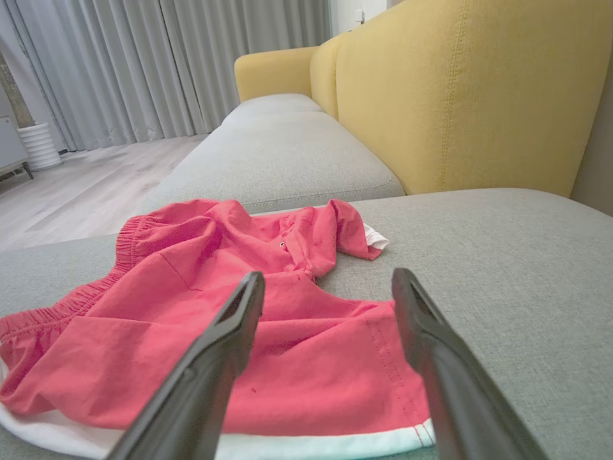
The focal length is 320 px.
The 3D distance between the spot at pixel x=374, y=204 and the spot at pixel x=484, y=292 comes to 21.5 cm.
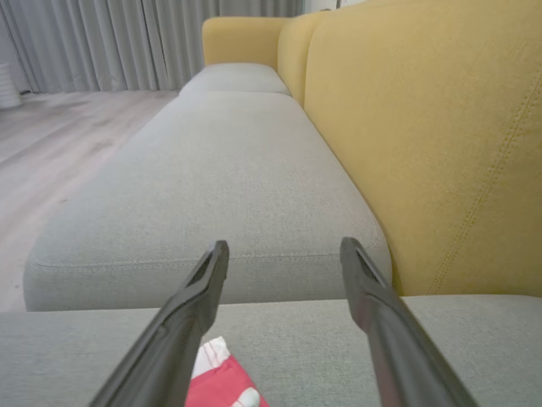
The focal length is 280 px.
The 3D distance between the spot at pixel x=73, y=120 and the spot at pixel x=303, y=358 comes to 257.8 cm.
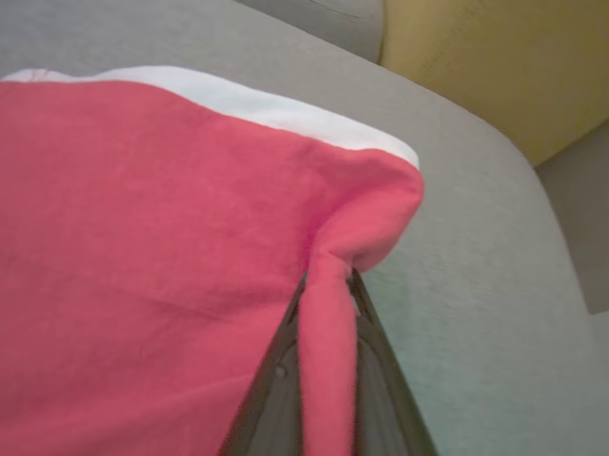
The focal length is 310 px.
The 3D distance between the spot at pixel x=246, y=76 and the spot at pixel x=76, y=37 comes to 9.1 cm.
